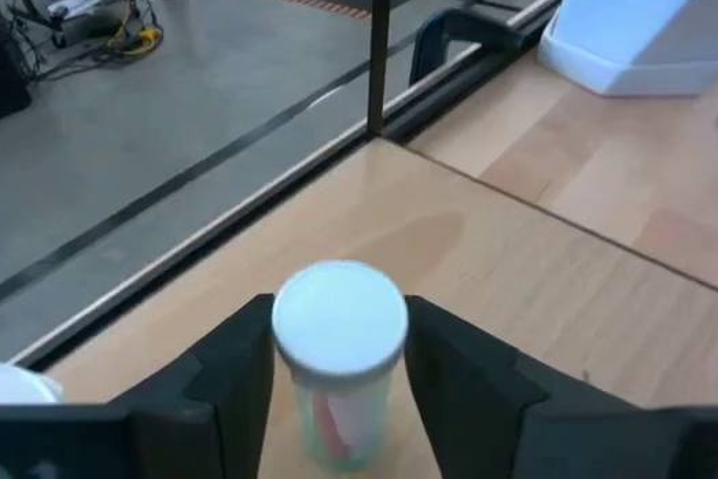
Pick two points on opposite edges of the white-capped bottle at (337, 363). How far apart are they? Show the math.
Real span ≈ 2.3 cm
Opposite edges: (278, 350), (390, 376)
Apparent span = √((390 - 278)² + (376 - 350)²) = 115 px
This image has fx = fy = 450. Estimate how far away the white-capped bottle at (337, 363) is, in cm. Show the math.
Distance = focal length × real span / apparent span = 450 × 2.3 / 115 = 9.0 cm
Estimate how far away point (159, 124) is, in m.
1.826
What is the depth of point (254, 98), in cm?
190.6
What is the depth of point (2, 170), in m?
1.704
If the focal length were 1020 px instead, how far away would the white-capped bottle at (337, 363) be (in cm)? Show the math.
Distance = focal length × real span / apparent span = 1020 × 2.3 / 115 = 20.4 cm
